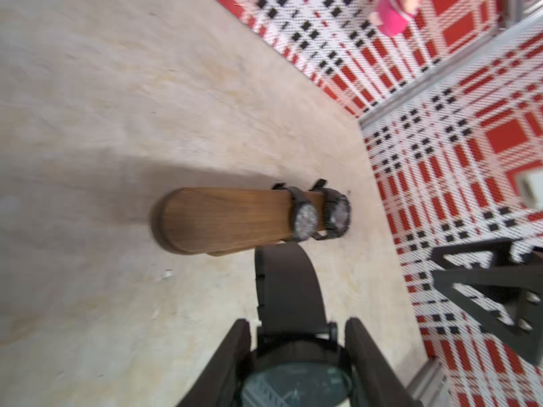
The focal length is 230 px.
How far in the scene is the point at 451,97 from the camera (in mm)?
642

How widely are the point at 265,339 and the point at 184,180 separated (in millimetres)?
228

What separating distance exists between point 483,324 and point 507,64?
75.1 cm

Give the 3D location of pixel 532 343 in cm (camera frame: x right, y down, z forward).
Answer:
(19.0, 9.5, 14.7)

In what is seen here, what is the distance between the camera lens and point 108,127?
0.244 m

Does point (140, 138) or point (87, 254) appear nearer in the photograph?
point (87, 254)

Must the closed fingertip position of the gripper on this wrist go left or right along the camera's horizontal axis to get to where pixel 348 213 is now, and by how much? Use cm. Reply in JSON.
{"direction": "right", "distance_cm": 9.8}

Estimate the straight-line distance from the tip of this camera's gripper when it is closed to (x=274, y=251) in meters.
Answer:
0.033

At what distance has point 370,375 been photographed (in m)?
0.062

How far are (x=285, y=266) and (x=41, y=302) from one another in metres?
0.185

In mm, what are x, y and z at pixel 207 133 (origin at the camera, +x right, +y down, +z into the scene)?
(-85, -90, 324)

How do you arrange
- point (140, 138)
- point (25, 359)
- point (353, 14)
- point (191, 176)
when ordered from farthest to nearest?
1. point (353, 14)
2. point (191, 176)
3. point (140, 138)
4. point (25, 359)

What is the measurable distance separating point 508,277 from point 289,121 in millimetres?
410

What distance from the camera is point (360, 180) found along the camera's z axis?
62.7cm

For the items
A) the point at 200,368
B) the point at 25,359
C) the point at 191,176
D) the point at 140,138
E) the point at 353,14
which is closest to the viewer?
the point at 25,359

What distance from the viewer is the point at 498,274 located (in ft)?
0.530

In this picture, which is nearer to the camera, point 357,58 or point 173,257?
point 173,257

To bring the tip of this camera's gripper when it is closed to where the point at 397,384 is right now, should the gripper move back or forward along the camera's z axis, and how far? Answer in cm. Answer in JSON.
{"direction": "back", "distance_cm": 3.7}

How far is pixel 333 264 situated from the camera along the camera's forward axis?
1.359 ft

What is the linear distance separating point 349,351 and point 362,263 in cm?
44.3

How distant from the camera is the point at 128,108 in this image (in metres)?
0.262

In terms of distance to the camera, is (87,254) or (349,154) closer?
(87,254)

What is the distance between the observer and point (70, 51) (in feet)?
0.799

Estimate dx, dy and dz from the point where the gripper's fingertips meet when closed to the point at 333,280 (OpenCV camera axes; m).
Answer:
(0.102, 0.079, 0.305)

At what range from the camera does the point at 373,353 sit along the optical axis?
0.070 metres

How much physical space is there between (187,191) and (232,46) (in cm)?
36.2

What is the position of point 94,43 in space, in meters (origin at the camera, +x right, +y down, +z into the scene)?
(-0.185, -0.159, 0.263)
